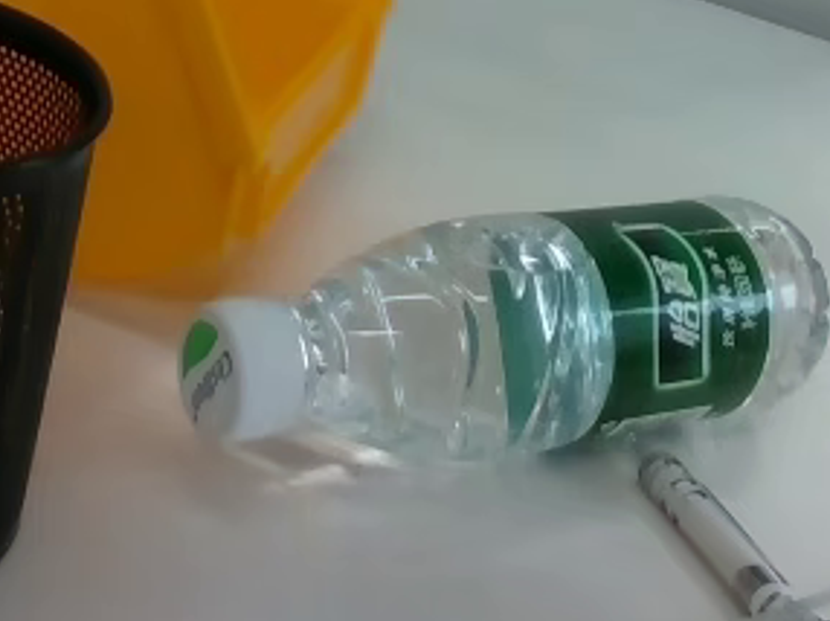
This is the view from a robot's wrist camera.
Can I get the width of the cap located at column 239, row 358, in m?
Approx. 0.029 m
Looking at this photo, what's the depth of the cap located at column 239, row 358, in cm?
Approx. 38.9 cm
